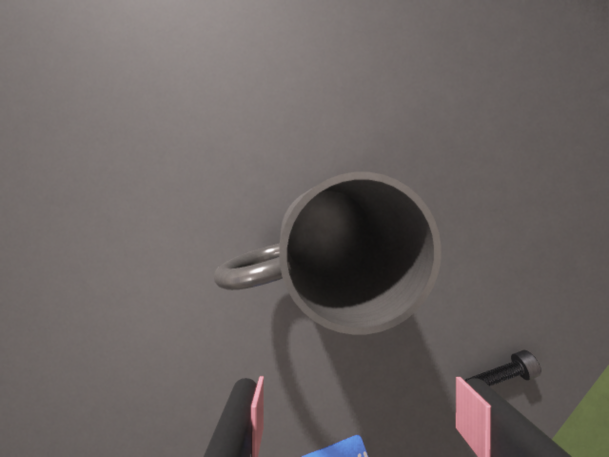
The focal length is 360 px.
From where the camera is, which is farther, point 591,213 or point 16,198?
point 591,213

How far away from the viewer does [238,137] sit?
246mm

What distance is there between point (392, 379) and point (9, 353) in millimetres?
269

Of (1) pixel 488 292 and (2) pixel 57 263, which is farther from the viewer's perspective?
(1) pixel 488 292

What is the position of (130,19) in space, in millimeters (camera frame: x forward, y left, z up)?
(237, 115, 139)

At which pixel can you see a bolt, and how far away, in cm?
(513,368), 25.6 cm

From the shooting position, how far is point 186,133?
9.60 inches

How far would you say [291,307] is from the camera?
25.6 centimetres

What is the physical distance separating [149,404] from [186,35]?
25.6cm

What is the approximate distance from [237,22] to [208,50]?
0.090ft

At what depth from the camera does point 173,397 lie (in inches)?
10.00

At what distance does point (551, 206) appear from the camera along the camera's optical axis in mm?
263

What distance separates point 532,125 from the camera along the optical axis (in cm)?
25.8

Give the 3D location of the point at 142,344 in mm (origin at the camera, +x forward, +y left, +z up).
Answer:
(250, 114, -81)

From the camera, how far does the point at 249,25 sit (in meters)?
0.242

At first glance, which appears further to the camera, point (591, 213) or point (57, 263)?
point (591, 213)

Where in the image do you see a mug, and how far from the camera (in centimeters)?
(349,254), 25.2 centimeters

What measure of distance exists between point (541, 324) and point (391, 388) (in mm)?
123

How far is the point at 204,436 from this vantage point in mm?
257
